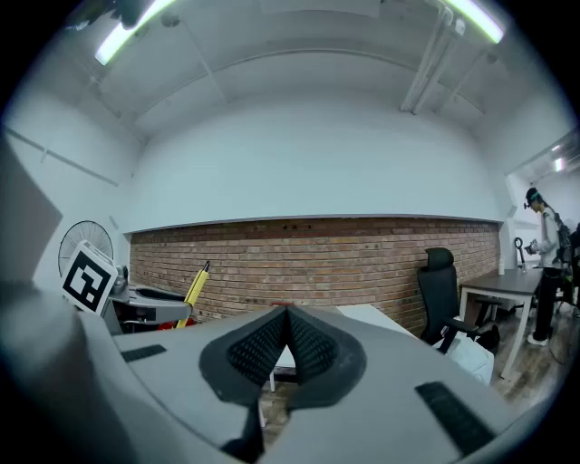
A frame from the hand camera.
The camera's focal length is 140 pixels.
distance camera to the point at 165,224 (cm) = 105.7
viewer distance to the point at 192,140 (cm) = 114.0
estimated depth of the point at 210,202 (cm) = 100.8
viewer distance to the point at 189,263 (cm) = 111.2
